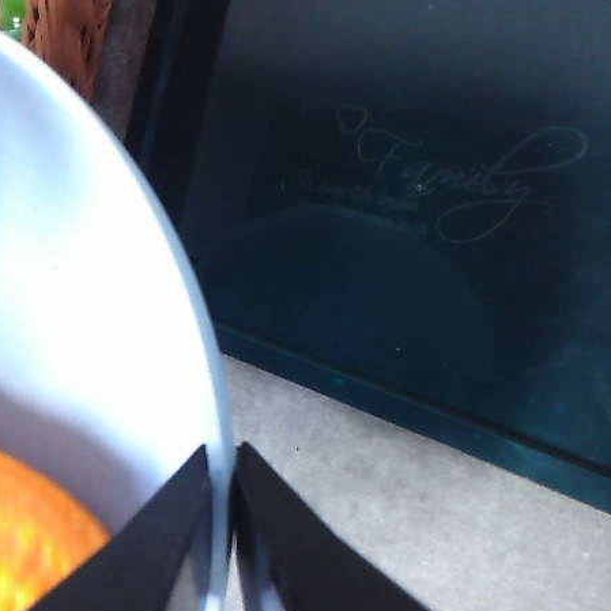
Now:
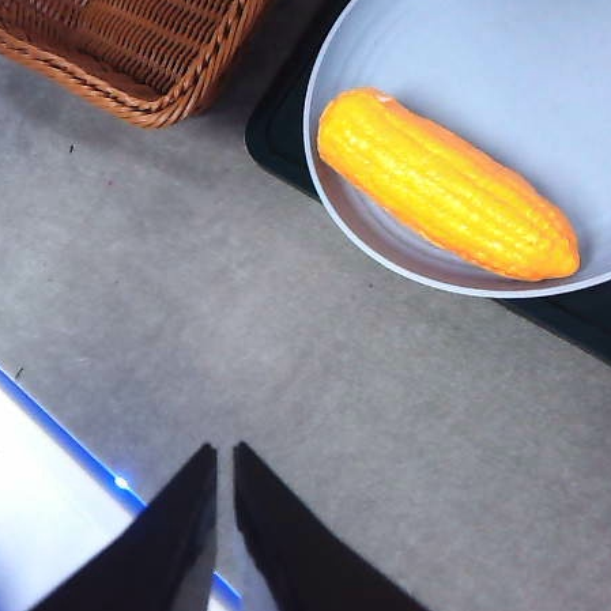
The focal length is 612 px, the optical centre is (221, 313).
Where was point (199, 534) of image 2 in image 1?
on the gripper
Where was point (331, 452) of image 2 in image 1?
out of view
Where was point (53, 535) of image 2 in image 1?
out of view
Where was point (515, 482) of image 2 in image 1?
out of view
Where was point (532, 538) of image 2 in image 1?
out of view
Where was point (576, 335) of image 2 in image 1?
[592, 494]
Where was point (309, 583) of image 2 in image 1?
on the gripper
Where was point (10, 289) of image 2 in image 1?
out of view
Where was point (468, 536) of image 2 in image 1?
out of view
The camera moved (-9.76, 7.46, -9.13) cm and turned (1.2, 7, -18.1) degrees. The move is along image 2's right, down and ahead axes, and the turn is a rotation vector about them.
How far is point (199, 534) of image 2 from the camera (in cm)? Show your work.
Same point in image 1: it moves with the camera, so can't triangulate
Depth ~ 8.9 cm
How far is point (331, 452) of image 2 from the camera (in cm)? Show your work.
Same point in image 1: out of view, so can't triangulate
Depth ~ 32.0 cm
